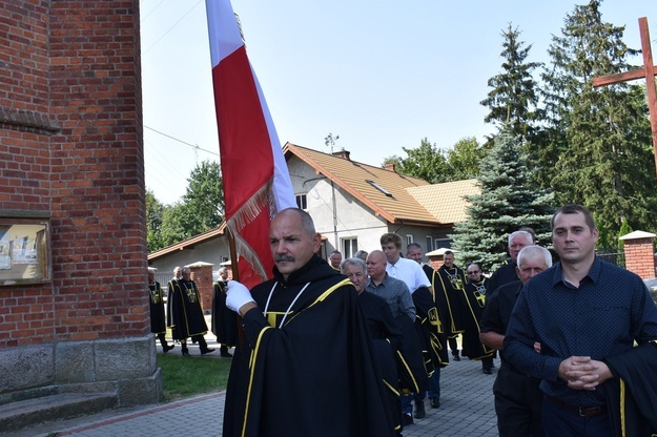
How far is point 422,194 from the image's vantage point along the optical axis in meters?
33.0

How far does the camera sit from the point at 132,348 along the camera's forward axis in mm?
7459

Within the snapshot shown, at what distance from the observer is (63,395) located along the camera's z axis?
282 inches

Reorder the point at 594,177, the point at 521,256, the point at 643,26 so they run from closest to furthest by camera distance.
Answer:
the point at 521,256 < the point at 643,26 < the point at 594,177

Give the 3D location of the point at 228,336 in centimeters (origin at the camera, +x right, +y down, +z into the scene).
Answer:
(-219, 260, 1285)

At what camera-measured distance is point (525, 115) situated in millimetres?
36828

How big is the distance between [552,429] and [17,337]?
6.25 m

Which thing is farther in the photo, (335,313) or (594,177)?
(594,177)

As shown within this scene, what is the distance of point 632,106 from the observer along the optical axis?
3496 cm

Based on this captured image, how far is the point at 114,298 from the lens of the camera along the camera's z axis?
752 cm

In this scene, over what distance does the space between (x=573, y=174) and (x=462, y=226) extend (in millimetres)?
15555

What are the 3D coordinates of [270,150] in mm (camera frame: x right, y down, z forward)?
(-409, -478, 4153)

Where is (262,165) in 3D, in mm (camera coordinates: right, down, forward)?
(-464, -371, 4120)

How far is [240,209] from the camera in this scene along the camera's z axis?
396 centimetres

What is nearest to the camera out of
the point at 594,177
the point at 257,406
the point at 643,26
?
the point at 257,406

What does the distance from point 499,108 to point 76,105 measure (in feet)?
108

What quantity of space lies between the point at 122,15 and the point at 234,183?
16.5 feet

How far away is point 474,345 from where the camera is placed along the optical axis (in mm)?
9529

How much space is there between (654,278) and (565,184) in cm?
2020

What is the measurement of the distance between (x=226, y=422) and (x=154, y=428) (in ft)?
13.4

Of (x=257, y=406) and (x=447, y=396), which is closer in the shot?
(x=257, y=406)

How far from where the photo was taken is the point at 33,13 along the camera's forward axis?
7513 mm

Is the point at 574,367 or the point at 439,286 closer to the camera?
the point at 574,367
